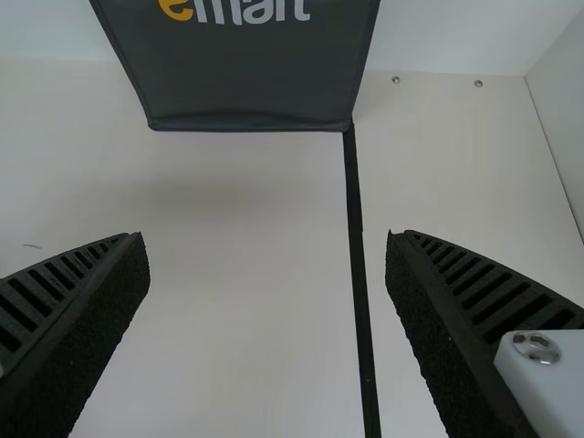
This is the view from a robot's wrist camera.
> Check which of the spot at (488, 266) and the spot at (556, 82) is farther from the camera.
spot at (556, 82)
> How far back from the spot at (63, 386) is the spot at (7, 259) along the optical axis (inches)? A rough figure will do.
14
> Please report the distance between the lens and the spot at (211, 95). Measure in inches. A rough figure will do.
18
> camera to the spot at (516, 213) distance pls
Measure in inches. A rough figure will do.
19
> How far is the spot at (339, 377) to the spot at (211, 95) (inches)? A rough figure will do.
15
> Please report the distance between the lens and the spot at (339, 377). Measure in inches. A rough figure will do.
16
